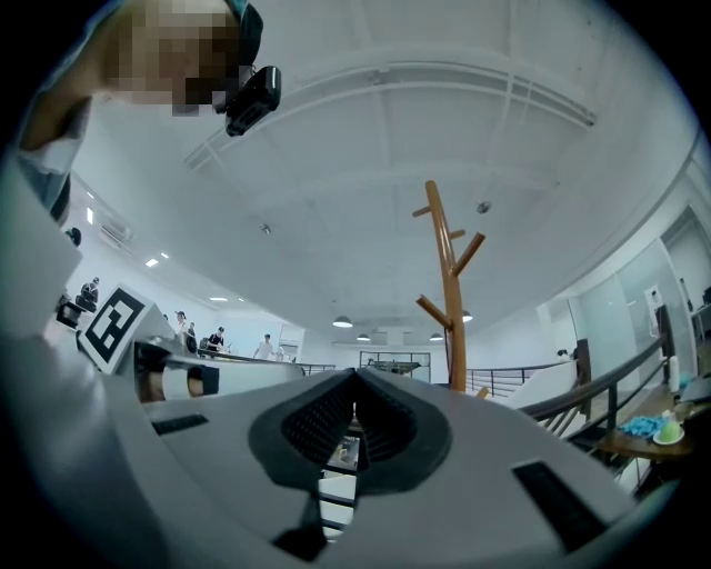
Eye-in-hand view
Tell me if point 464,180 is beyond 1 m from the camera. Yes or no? yes
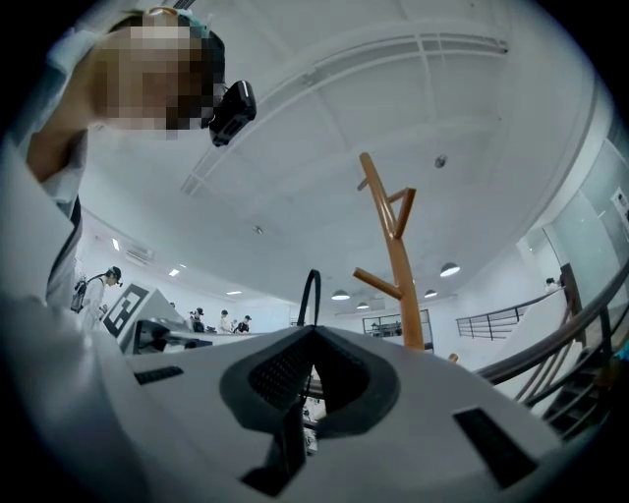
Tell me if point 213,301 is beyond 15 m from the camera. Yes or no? no
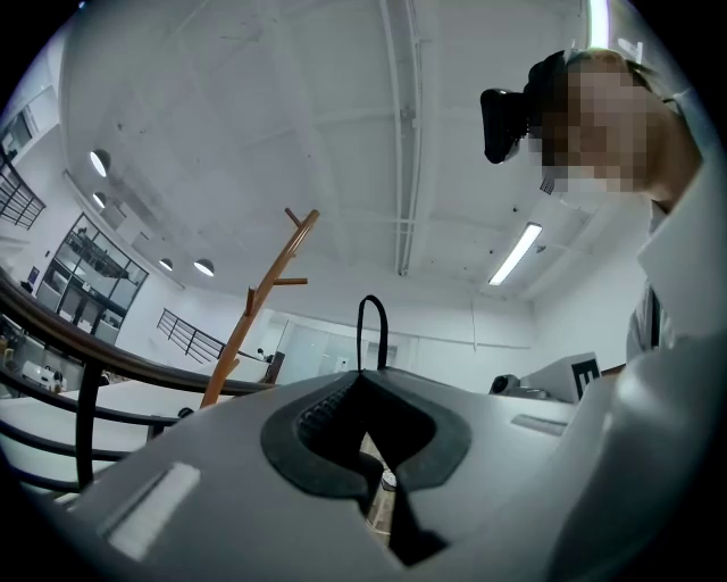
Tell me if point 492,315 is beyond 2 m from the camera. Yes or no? yes
